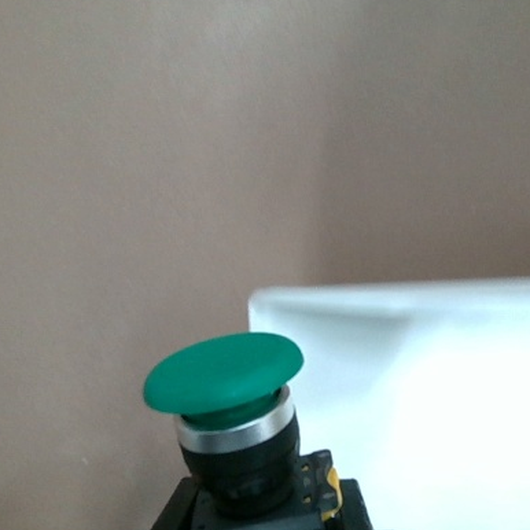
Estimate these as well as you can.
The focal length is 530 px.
object width the green cap at (223, 383): 1.5 inches
